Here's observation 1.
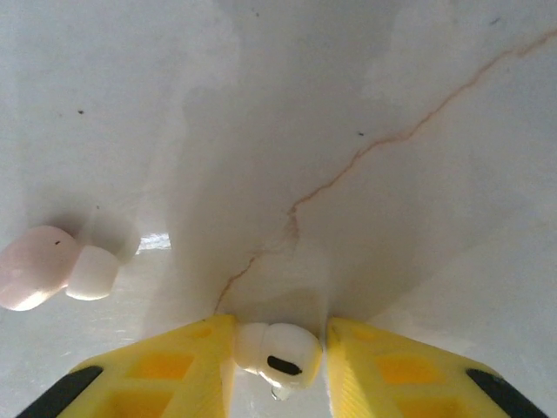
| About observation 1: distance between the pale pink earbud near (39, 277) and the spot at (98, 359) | 2.1 centimetres |
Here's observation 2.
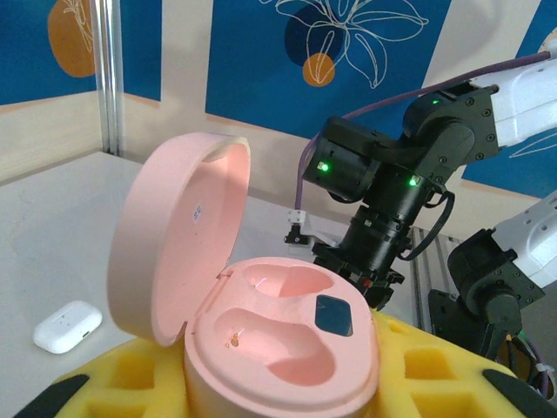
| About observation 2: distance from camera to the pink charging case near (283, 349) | 7.1 centimetres |
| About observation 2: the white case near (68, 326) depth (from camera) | 34.6 centimetres |
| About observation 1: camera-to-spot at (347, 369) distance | 7.0 centimetres |
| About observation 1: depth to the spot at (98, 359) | 6.7 centimetres |
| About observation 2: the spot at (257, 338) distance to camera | 7.2 centimetres |
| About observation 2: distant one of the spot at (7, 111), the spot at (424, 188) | the spot at (7, 111) |
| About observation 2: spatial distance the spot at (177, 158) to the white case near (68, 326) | 37.3 centimetres |
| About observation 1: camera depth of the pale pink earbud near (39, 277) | 7.1 centimetres |
